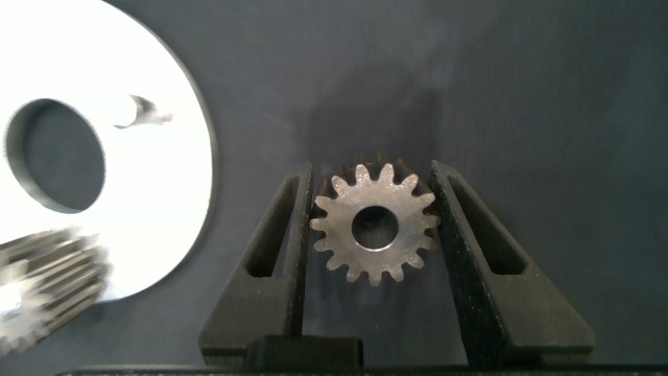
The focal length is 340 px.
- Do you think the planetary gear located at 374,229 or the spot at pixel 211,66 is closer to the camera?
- The planetary gear located at 374,229.
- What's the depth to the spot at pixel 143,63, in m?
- 0.137 m.
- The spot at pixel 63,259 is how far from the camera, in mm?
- 145 mm.
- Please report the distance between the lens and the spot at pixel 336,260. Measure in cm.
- 10.9 cm.
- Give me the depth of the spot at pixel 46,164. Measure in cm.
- 15.8 cm.
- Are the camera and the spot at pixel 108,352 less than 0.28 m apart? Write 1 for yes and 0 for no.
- 1
